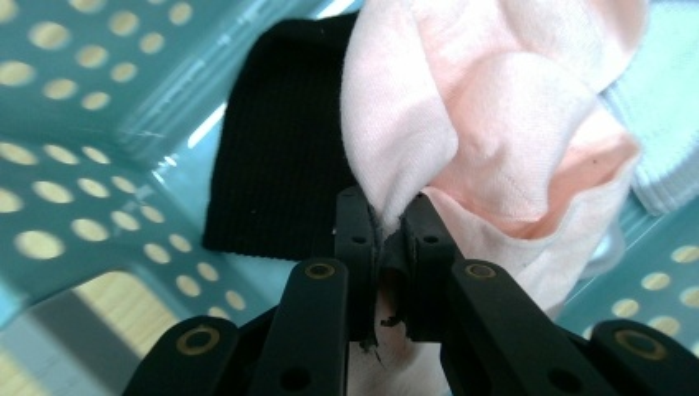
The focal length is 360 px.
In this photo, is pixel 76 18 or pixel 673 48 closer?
pixel 76 18

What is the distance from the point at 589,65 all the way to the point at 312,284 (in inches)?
3.78

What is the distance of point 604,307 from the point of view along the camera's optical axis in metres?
0.143

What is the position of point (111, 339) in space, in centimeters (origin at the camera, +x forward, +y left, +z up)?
(8.5, 5.7, -3.4)

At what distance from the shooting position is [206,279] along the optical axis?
0.437ft

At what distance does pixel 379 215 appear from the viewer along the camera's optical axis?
9.9cm

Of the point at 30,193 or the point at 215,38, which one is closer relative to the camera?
the point at 30,193

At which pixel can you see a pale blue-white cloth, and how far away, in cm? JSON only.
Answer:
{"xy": [668, 139], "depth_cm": 14.0}

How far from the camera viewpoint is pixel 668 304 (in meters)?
0.125

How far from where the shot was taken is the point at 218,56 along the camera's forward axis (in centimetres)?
14.8

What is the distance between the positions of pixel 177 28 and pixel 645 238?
0.680ft

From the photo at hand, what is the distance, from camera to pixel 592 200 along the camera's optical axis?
0.302 feet

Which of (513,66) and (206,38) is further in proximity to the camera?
(206,38)

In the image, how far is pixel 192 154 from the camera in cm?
15.3

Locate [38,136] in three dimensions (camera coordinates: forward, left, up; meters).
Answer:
(0.115, 0.101, 0.020)

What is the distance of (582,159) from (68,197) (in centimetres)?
14.8

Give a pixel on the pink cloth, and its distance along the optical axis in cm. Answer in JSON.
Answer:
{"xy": [462, 124], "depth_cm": 10.0}

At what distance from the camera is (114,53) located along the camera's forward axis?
0.120 metres

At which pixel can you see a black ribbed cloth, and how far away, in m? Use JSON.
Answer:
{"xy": [282, 157], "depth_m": 0.147}
